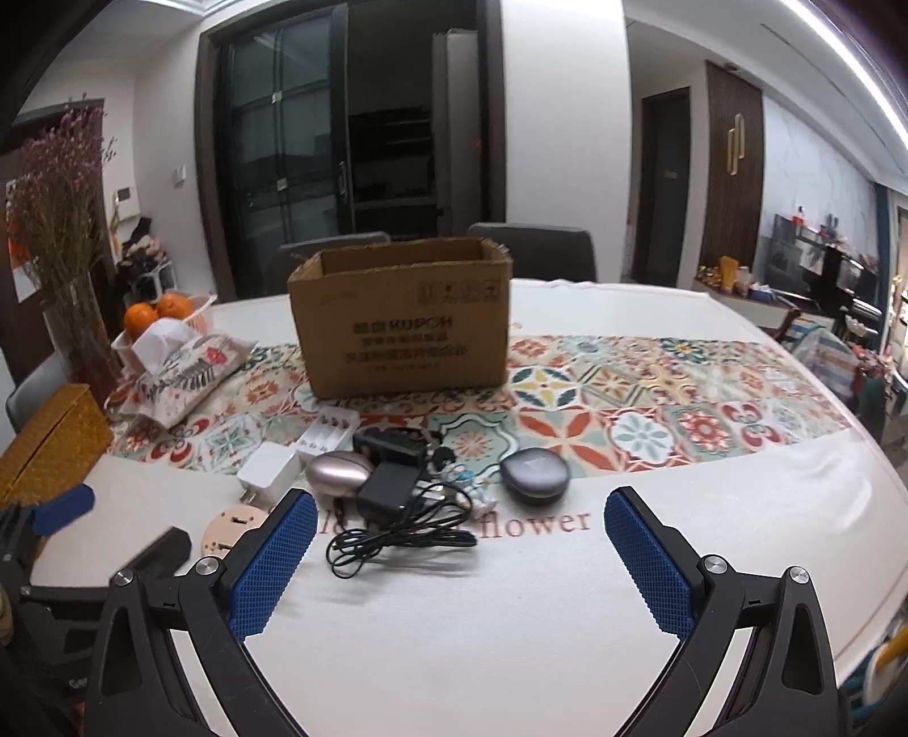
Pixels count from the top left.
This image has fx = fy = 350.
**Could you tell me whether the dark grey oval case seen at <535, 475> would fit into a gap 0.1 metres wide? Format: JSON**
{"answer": true}

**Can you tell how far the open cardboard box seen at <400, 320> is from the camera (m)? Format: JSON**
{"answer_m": 0.346}

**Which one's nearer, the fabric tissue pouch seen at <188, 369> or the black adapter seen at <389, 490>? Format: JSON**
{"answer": "black adapter"}

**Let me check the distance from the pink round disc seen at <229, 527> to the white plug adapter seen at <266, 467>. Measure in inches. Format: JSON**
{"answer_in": 3.0}

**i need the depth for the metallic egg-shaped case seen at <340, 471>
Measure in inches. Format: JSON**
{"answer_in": 10.5}

